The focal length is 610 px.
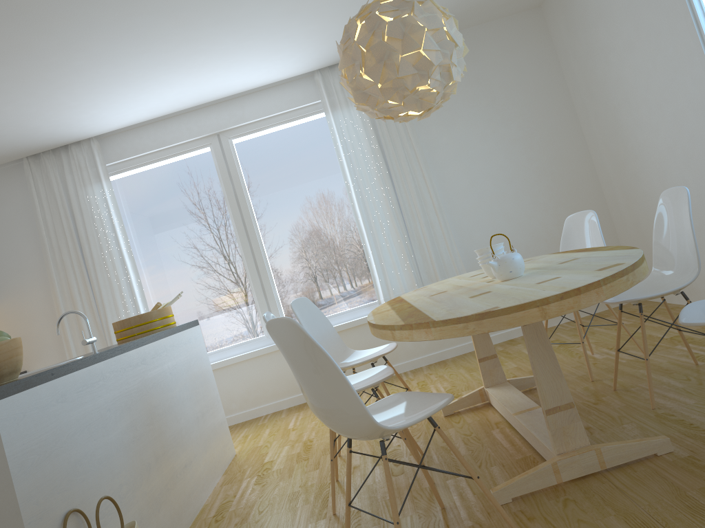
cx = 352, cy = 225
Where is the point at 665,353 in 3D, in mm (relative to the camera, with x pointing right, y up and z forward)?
(1775, -724, 3457)

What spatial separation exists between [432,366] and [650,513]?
10.6 feet

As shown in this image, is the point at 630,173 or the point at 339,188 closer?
the point at 630,173

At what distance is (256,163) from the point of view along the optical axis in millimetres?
5406

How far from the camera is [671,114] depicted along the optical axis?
12.9 ft

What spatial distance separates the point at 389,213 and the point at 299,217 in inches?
31.6

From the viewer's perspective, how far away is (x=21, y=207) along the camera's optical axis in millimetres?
5295

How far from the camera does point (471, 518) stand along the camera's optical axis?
2.18 meters

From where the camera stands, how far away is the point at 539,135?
5.32m

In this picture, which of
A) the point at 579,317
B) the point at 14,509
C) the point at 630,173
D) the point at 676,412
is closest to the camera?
the point at 14,509

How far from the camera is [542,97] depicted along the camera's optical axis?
5338 millimetres

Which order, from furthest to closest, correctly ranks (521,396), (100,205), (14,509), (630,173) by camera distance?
(100,205), (630,173), (521,396), (14,509)

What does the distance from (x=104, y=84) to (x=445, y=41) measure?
260cm

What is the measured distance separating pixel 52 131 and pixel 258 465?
3.07m

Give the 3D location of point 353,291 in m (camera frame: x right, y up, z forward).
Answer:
(0.01, -0.57, 5.32)

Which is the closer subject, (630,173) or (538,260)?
(538,260)

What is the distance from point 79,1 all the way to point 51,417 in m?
2.13

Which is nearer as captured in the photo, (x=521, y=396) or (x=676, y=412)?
(x=676, y=412)

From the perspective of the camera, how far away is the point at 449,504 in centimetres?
234

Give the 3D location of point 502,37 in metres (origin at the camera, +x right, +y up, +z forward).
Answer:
(1.32, 1.66, 5.37)

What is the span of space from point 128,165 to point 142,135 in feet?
0.99

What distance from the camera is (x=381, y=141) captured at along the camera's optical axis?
5.28 m

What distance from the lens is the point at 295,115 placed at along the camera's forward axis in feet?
17.7
